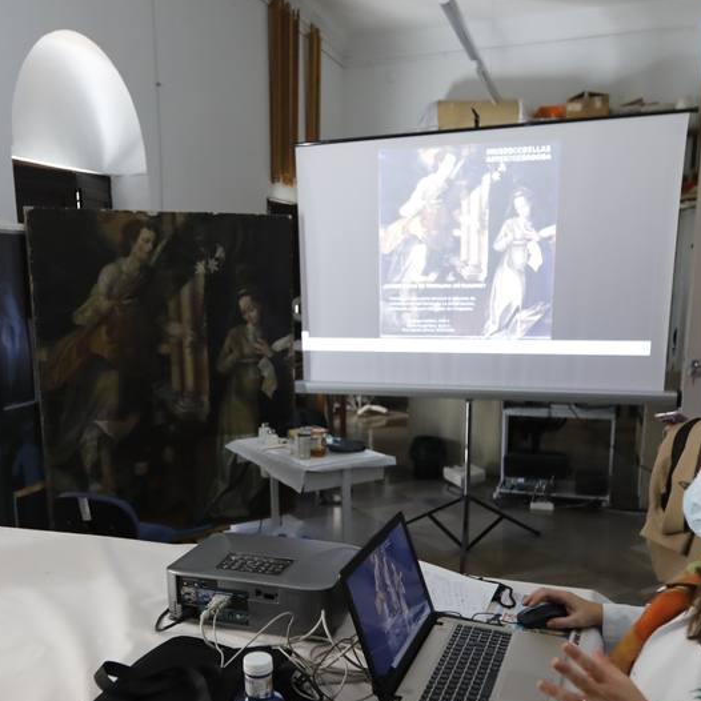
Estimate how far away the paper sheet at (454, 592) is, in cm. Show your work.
Edges: (420, 565), (496, 589)
Physical size ≈ 17.1 cm
Size in pixels = √((496 − 420)² + (589 − 565)²) = 80 px
Focal length ≈ 770 px
Depth = focal length × physical size / size in pixels = 770 × 17.1 / 80 = 164.6 cm
